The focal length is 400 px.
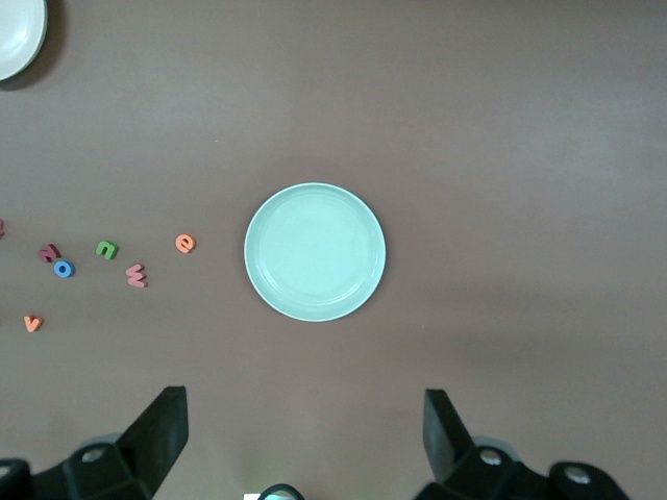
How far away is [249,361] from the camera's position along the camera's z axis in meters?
0.628

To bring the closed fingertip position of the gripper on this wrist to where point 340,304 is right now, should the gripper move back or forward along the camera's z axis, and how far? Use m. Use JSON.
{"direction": "forward", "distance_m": 0.429}

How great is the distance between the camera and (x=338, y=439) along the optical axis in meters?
0.647

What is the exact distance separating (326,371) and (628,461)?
0.503 meters

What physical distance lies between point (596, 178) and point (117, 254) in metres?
0.703

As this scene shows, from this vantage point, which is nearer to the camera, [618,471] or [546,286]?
[546,286]

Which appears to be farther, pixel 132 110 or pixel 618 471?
pixel 618 471

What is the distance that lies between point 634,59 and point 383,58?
0.331 m

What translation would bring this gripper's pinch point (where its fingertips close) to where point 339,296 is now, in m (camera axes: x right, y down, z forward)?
(0.015, 0.006, 0.432)

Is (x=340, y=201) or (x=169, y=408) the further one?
(x=340, y=201)

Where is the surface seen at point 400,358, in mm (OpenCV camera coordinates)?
(99, 164, 618)

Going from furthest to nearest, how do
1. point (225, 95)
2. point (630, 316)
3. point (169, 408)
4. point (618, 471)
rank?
point (618, 471), point (630, 316), point (225, 95), point (169, 408)

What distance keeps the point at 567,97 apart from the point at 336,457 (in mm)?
639

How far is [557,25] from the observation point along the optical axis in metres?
0.524

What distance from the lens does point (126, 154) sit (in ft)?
1.886

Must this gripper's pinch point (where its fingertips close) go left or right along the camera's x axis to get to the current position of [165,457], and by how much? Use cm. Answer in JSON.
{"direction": "left", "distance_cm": 4.5}

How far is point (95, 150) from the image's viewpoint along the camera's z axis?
1.887ft

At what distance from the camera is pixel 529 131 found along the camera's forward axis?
1.805ft

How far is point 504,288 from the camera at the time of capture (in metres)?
0.592

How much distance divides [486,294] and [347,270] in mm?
208

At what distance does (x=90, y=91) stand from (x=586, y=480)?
0.676 metres

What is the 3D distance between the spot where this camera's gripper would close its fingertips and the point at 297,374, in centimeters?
48.6

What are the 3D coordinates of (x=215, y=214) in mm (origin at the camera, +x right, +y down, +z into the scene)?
(-176, -55, 587)

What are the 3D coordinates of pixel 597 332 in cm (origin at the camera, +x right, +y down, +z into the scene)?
(39.2, 12.2, 59.9)

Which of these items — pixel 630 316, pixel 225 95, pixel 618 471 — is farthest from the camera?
pixel 618 471

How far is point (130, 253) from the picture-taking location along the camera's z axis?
602 mm

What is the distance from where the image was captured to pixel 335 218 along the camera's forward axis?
1.887ft
